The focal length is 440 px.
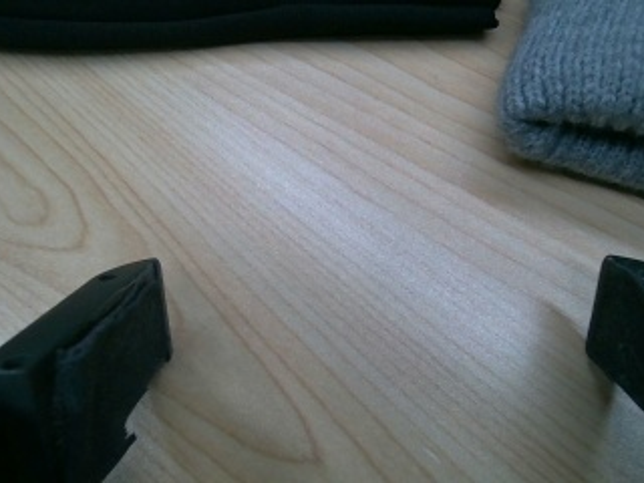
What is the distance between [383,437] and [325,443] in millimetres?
12

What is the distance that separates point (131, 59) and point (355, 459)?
0.133 metres

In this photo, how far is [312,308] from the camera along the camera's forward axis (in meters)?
0.101

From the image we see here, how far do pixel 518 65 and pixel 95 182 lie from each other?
11.3 cm

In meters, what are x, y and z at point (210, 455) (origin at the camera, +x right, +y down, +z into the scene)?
(-0.022, 0.043, 0.087)

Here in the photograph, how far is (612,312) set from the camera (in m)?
0.075

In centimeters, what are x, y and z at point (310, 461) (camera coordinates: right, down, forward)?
(-0.2, 4.3, 8.6)

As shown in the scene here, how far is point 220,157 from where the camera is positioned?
12.2 cm

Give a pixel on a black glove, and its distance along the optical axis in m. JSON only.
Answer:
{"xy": [214, 21], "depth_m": 0.139}

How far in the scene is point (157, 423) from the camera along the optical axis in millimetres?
90

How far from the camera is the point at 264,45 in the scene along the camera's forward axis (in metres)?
0.142

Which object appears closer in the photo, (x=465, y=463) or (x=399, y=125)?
(x=465, y=463)

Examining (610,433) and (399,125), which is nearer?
(610,433)

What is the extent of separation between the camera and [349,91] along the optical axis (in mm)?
132

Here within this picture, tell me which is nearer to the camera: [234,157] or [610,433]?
[610,433]

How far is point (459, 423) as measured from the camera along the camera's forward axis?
3.48 inches

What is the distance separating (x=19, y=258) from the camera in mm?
109
